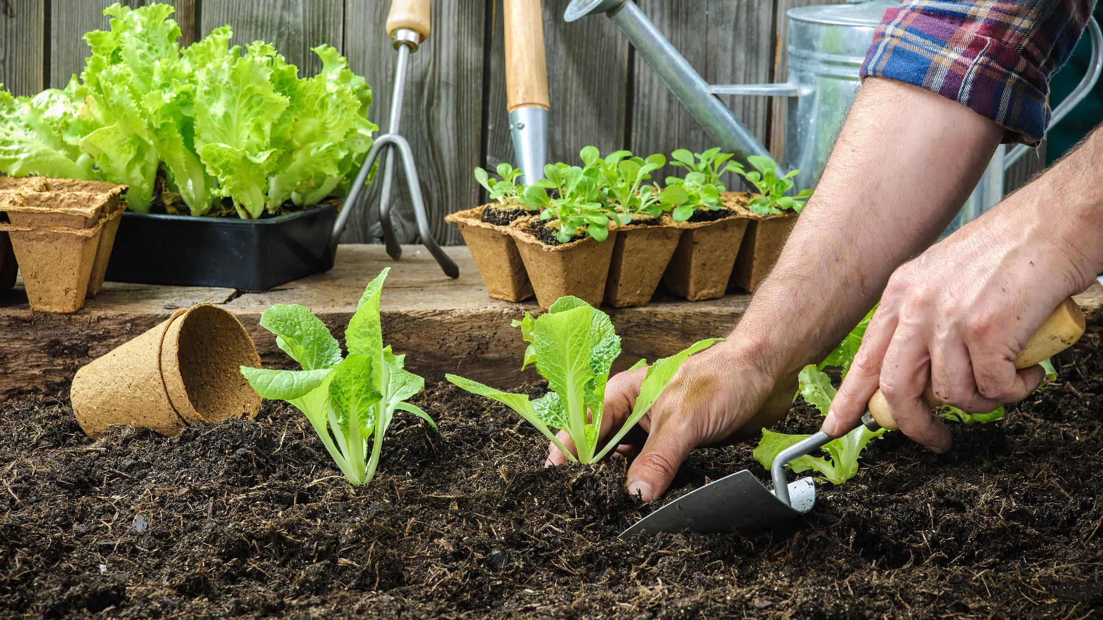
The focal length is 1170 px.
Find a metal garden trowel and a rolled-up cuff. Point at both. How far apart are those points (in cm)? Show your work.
Metal garden trowel: pixel (799, 495), depth ≈ 60.7 cm
Rolled-up cuff: pixel (961, 69), depth ≈ 61.9 cm
Offset across the image ≈ 24.1 cm
Depth offset = 61.9 - 60.7 = 1.2 cm
Straight-line distance = √(offset across the image² + depth offset²) = √(24.1² + 1.2²) = 24.1 cm
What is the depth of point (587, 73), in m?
1.081
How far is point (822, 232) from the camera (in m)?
0.674
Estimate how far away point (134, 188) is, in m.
0.837
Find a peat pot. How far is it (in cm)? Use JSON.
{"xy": [493, 255], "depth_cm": 82.7}
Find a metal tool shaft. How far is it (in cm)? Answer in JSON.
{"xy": [803, 453], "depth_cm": 60.7}
